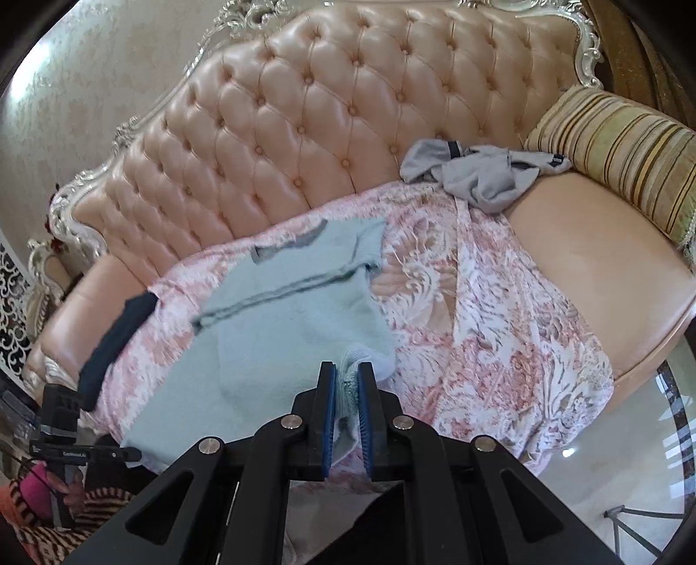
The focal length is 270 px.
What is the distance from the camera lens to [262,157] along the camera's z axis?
622 millimetres

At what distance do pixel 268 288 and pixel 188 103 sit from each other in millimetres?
667

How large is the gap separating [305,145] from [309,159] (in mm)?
40

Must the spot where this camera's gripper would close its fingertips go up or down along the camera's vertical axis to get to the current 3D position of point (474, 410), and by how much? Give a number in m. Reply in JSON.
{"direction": "down", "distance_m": 0.057}

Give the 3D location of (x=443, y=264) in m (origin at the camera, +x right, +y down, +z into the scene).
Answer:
(0.120, -0.041, 0.316)

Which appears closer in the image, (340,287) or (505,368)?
(505,368)

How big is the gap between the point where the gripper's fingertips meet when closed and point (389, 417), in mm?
49

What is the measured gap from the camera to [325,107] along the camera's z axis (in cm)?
54.7

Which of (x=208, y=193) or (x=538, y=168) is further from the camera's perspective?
(x=208, y=193)

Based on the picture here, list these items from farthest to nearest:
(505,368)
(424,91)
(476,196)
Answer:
(424,91) → (476,196) → (505,368)

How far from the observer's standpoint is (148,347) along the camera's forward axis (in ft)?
1.372

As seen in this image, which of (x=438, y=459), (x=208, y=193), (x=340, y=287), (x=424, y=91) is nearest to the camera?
(x=438, y=459)

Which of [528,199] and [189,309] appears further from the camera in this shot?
[189,309]

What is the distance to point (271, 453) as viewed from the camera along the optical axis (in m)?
0.062

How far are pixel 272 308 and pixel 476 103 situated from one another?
0.713 m

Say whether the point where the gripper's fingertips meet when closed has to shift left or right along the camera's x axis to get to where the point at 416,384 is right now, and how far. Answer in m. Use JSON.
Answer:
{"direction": "right", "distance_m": 0.061}

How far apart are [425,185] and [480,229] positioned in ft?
0.738

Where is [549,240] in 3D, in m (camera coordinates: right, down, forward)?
(0.290, -0.081, 0.299)

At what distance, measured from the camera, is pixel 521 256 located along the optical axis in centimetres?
31.1

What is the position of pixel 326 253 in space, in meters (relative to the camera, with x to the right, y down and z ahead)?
(-0.028, -0.065, 0.392)

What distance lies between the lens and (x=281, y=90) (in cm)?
51.6

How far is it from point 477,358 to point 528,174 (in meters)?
0.408

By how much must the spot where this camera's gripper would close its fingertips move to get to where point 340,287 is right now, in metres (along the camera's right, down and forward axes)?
(-0.007, -0.048, 0.197)

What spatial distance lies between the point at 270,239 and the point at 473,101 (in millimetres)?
639

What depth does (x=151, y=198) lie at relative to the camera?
66.2 cm

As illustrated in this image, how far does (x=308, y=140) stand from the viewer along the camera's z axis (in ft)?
1.973

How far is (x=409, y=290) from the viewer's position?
0.301m
